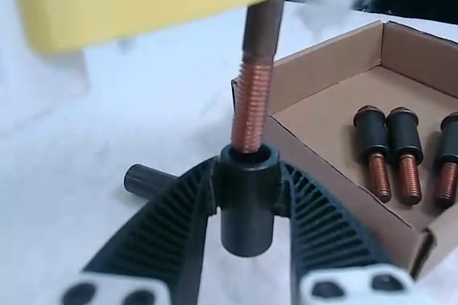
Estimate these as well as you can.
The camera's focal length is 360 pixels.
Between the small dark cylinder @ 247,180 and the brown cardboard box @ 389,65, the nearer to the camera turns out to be the small dark cylinder.
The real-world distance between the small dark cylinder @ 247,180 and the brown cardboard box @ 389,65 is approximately 24.0 centimetres.
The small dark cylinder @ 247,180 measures 1.8 centimetres across.
